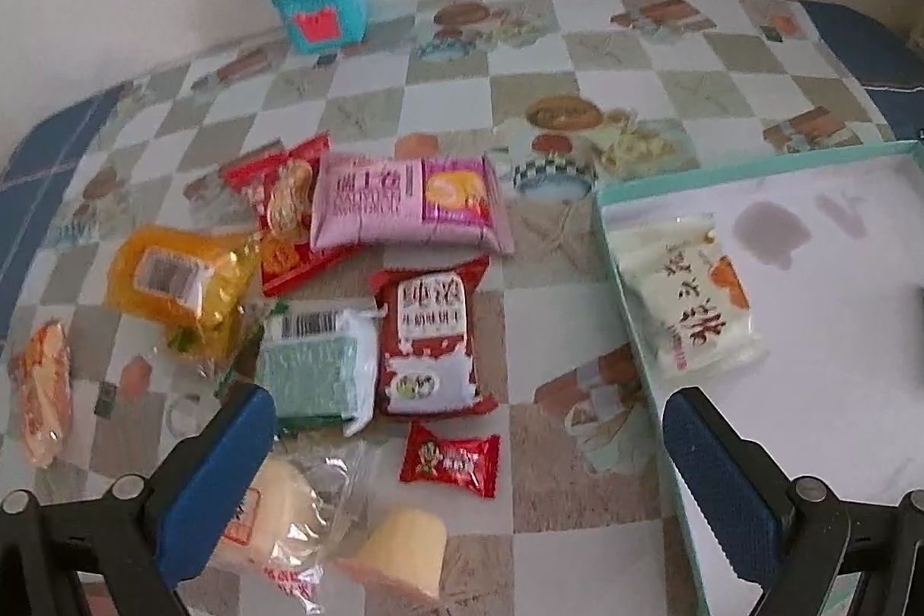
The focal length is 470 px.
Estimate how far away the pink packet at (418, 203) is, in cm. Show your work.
Real span ≈ 10.4 cm
Opposite edges: (312, 202), (505, 204)
Span in the image = √((505 - 312)² + (204 - 202)²) = 193 px
Depth = focal length × real span / span in the image = 470 × 10.4 / 193 = 25.3 cm
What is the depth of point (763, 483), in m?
0.063
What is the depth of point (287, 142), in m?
0.329
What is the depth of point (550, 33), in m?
0.366
